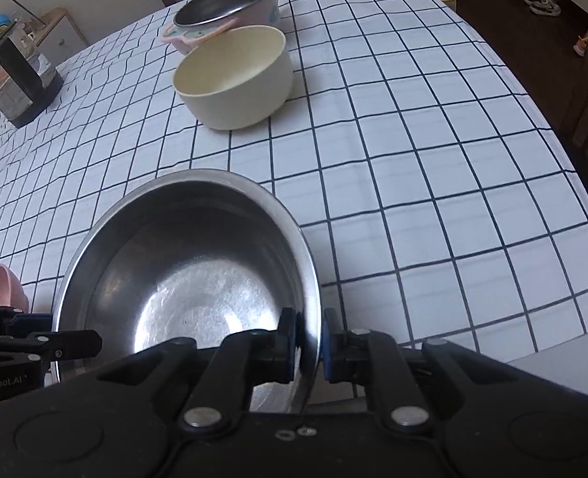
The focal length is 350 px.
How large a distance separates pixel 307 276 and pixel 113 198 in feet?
0.87

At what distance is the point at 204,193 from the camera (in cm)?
18.7

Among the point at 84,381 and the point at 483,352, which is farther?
the point at 483,352

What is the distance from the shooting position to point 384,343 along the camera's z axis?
0.09 metres

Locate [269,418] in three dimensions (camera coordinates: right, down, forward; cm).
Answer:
(-0.5, 3.2, 5.8)

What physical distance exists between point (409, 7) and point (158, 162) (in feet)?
1.19

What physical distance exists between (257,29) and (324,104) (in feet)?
0.35

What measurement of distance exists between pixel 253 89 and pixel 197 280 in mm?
162

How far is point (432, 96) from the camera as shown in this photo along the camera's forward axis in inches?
11.01

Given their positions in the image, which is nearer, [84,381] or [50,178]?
[84,381]

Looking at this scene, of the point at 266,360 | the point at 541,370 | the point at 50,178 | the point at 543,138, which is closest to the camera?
the point at 266,360

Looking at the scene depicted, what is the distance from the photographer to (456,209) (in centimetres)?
22.5

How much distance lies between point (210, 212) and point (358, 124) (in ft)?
0.52

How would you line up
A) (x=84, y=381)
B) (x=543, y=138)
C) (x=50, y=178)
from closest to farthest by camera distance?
(x=84, y=381), (x=543, y=138), (x=50, y=178)

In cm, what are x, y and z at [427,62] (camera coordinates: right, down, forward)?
(13.3, -17.8, 30.4)

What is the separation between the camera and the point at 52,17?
904 millimetres

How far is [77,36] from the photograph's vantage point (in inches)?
39.91

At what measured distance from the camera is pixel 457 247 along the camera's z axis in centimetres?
21.3

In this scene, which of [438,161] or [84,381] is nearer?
[84,381]

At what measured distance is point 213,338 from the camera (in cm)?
18.5

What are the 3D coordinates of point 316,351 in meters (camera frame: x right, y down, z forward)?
(0.008, 0.042, 0.125)

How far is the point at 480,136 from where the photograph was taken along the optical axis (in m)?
0.25

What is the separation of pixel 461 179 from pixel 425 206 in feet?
0.12
